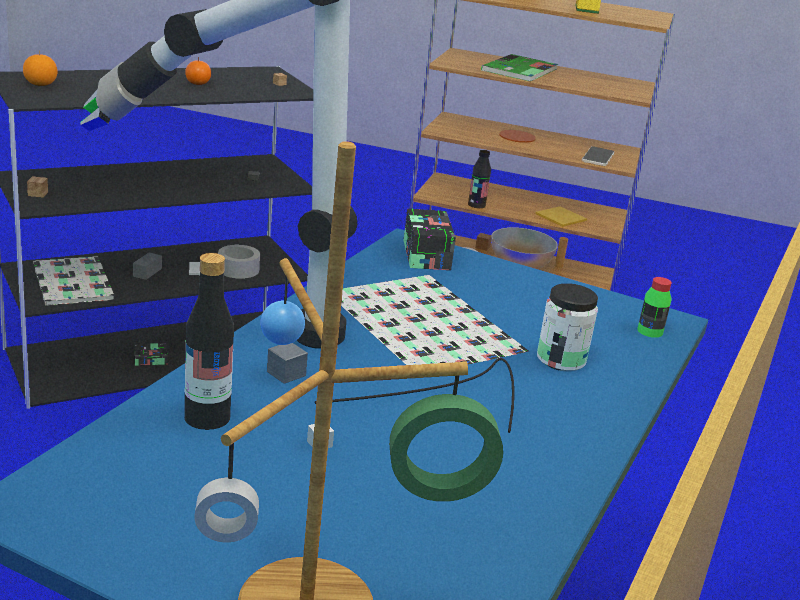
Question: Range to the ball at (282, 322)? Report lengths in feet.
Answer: 3.2

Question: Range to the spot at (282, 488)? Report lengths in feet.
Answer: 4.1

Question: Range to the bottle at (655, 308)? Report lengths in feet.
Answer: 5.6

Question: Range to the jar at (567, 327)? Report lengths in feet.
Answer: 5.1

